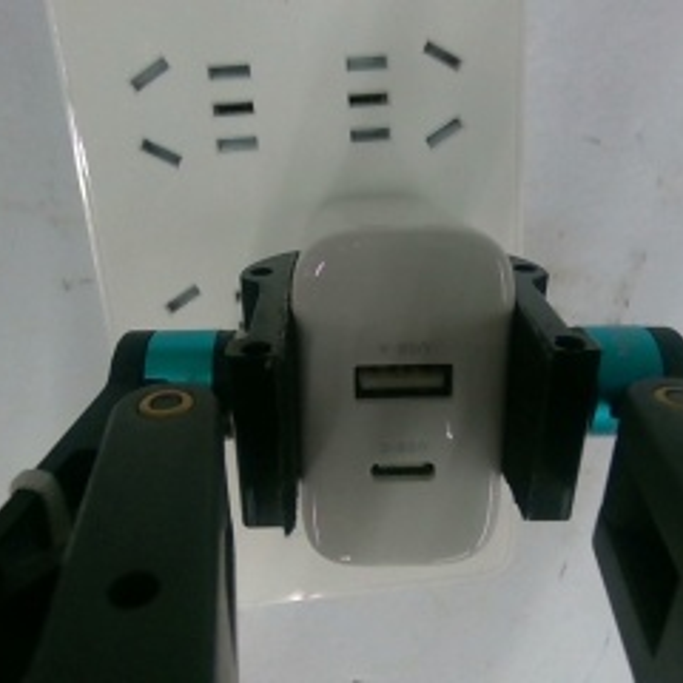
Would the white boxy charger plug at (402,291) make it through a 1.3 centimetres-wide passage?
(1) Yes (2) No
(2) No
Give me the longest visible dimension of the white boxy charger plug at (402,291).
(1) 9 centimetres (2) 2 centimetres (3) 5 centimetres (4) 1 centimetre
(3) 5 centimetres
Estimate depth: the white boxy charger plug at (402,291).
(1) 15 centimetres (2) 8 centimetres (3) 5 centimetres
(2) 8 centimetres
